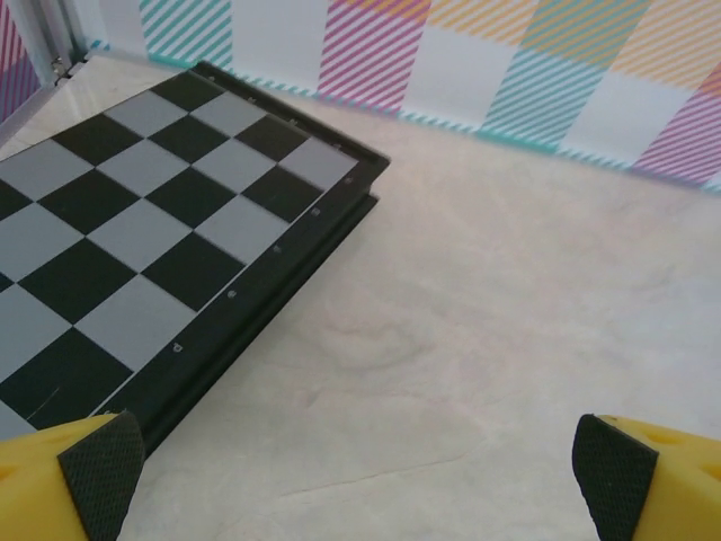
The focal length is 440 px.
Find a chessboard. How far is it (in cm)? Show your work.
Location: (166, 222)
Edge pixels: (29, 149), (246, 345)
Size in the image = √((246 - 29)² + (345 - 149)²) = 292 px
Actual size ≈ 18.2 cm
Distance from the camera = focal length · actual size / size in the image = 440 · 18.2 / 292 = 27.4 cm
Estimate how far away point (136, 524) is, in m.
0.20
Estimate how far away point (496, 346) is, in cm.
29.4
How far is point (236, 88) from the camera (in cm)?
34.4
